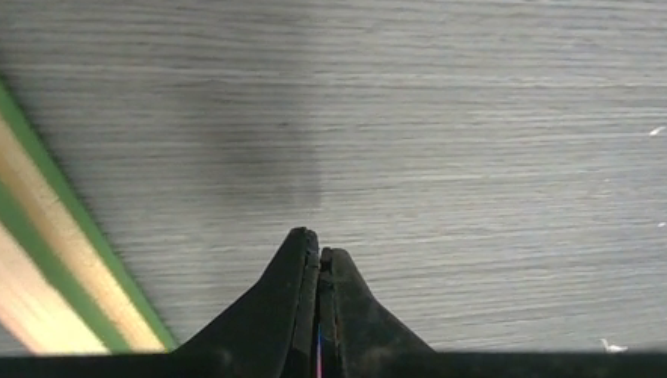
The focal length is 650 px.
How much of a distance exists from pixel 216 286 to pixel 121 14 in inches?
3.37

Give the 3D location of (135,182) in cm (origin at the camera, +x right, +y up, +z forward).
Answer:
(-4.4, 0.2, 14.3)

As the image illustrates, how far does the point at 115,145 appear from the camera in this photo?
135 mm

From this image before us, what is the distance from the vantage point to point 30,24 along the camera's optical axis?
0.366 feet

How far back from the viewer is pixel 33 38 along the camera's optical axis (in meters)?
0.113

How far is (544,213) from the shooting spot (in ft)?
0.600

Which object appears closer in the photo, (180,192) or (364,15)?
(364,15)

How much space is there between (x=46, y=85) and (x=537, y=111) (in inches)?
4.18

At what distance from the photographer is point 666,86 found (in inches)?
6.09

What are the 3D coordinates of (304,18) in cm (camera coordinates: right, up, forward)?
(-0.5, 3.2, 12.1)

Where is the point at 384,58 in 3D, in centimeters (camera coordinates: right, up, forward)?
(1.0, 2.7, 13.2)

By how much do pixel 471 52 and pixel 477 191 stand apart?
4.6 centimetres

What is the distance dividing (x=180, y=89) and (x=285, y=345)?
63 mm

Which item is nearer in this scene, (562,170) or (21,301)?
(21,301)

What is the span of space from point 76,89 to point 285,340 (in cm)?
6.8

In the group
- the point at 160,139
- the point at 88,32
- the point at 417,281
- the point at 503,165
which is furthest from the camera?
the point at 417,281

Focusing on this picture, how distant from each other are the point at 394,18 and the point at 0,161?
0.078 m

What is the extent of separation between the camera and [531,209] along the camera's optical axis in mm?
180

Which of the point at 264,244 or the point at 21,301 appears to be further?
the point at 264,244

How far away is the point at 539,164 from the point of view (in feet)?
0.547

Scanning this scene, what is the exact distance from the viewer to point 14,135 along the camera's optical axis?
0.120 m

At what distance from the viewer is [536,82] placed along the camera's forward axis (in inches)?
5.71

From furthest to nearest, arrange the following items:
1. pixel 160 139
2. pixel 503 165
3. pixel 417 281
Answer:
pixel 417 281 → pixel 503 165 → pixel 160 139
